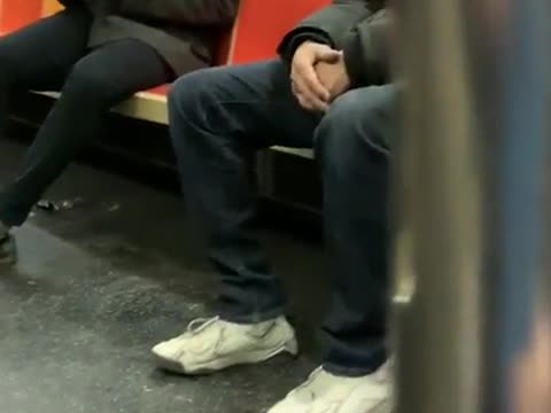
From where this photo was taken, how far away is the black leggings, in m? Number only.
3.70
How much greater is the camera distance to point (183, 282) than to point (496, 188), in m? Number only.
2.20
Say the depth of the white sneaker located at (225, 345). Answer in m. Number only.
3.15
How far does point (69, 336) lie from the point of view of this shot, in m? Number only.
3.40
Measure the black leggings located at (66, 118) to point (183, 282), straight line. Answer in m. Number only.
0.43
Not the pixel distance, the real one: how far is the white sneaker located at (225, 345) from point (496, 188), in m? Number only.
1.67
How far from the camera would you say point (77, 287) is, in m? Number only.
3.69
